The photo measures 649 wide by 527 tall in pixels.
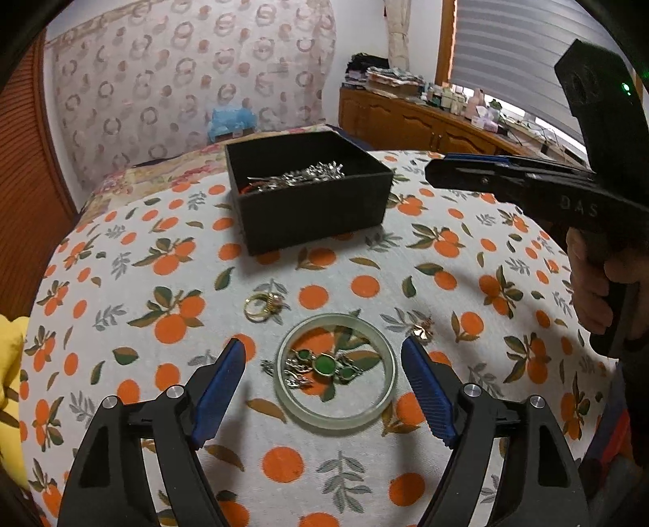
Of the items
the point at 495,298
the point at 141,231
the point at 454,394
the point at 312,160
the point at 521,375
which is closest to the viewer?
the point at 454,394

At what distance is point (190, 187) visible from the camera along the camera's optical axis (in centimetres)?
26.8

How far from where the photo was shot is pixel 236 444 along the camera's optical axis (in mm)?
105

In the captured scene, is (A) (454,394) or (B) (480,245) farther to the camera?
(B) (480,245)

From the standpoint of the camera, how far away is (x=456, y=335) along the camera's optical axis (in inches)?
6.16

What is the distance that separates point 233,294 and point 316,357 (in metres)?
0.08

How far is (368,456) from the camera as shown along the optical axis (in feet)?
0.34

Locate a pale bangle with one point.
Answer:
(381, 395)

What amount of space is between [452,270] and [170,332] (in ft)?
0.75

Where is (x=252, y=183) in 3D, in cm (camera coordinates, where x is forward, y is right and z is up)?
(26.1, -8.1, 10.4)

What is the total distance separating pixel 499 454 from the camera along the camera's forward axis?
9.6 centimetres

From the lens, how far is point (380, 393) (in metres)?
0.13

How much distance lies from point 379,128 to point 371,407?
1.96 meters

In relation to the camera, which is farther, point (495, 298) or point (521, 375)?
point (495, 298)

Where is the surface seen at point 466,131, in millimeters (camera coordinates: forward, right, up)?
(1038, 781, 794)

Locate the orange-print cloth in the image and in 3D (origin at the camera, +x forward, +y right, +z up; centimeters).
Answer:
[122, 284], at (16.8, -18.0, -0.8)

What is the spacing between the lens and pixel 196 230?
0.22 meters

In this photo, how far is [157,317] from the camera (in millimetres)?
152

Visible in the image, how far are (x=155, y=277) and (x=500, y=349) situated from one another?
0.28 meters
